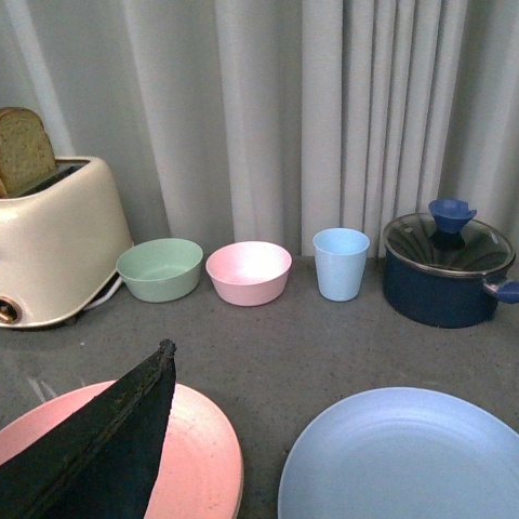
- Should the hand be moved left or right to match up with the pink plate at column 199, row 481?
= left
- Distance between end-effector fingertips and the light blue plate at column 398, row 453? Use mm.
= 325
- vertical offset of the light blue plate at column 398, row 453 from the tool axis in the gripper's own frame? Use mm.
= 268 down
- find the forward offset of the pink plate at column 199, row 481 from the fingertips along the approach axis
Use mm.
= 137
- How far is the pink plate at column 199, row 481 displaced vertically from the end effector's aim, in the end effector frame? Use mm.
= 258 down
